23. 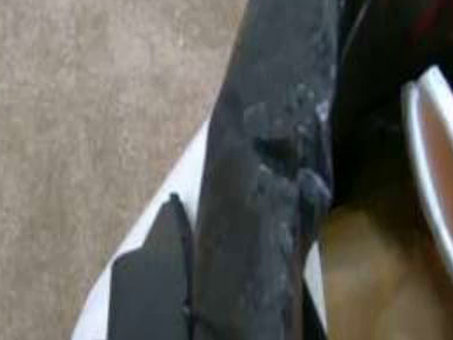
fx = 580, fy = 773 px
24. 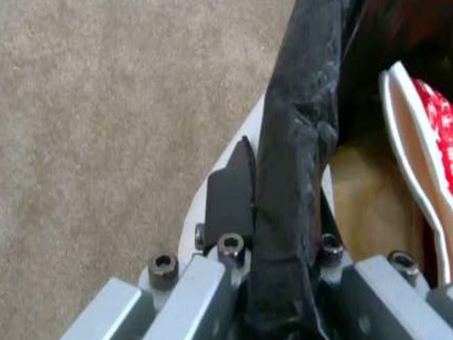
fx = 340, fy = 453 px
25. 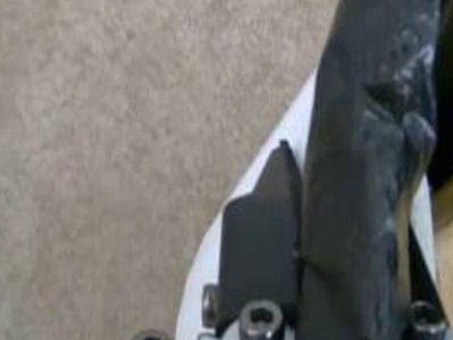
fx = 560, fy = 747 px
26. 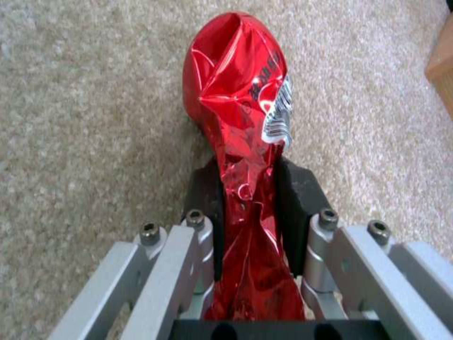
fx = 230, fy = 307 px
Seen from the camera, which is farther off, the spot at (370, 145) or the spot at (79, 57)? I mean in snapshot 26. the spot at (370, 145)
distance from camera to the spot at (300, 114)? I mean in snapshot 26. about 18.4 cm
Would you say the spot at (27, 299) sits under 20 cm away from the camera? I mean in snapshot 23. no
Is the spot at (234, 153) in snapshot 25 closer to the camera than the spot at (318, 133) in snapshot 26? no
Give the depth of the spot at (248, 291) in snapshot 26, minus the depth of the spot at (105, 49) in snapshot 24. -46.4 cm
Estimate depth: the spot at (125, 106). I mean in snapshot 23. about 62.5 cm
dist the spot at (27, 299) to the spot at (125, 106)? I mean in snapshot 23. about 20.8 cm
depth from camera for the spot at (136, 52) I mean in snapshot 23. about 66.5 cm
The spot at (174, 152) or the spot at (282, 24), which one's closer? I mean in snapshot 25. the spot at (174, 152)
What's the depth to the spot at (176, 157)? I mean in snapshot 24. about 54.2 cm
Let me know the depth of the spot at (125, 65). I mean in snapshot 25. about 51.4 cm
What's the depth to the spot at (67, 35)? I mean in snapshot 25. about 50.7 cm
